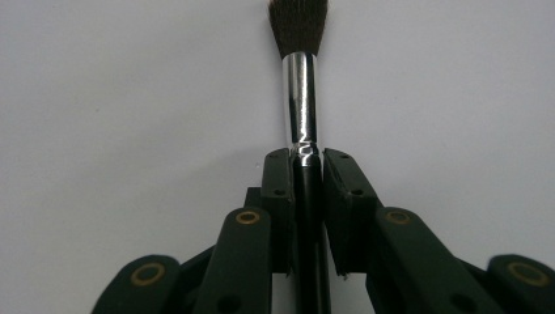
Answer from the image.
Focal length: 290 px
Along its longest axis, how long is the silver ferrule (metres)? Use a full sentence.
Based on the photo, the length of the silver ferrule is estimated at 0.041 m.
Determine the physical width of the silver ferrule. Measure in metres. Use a full sentence.
For the silver ferrule, the width is 0.010 m.
Measure the straight-line distance from the makeup brush located at (297, 16) to the silver ferrule located at (299, 62). Measure in metres. Use a full sentence.
The vector from the makeup brush located at (297, 16) to the silver ferrule located at (299, 62) has a length of 0.018 m.
